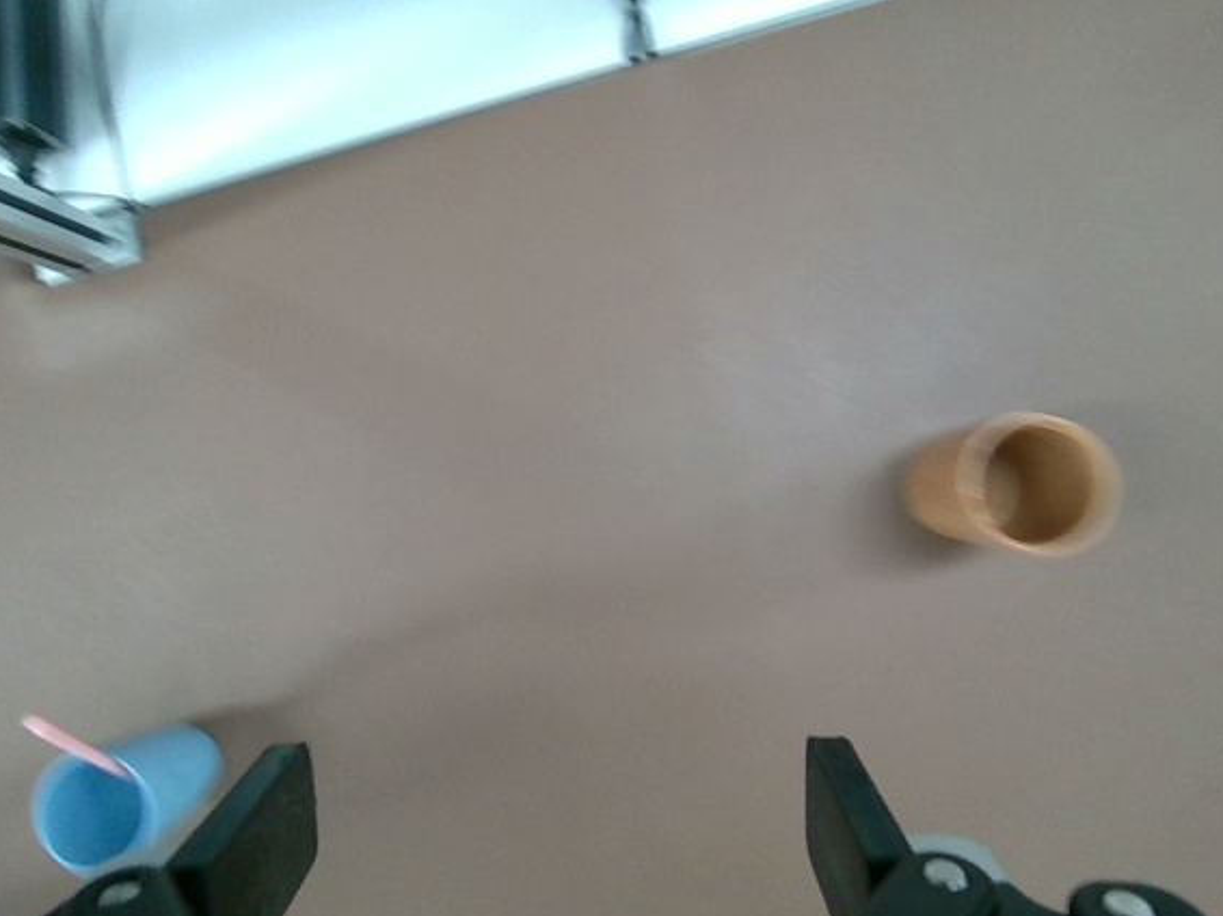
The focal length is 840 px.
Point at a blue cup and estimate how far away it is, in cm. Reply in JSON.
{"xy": [117, 806], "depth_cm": 57.8}
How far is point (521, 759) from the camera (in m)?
0.624
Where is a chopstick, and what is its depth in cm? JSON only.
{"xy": [76, 746], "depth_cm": 53.7}
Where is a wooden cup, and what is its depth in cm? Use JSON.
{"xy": [1018, 487], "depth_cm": 57.0}
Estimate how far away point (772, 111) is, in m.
0.621
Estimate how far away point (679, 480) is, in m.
0.620
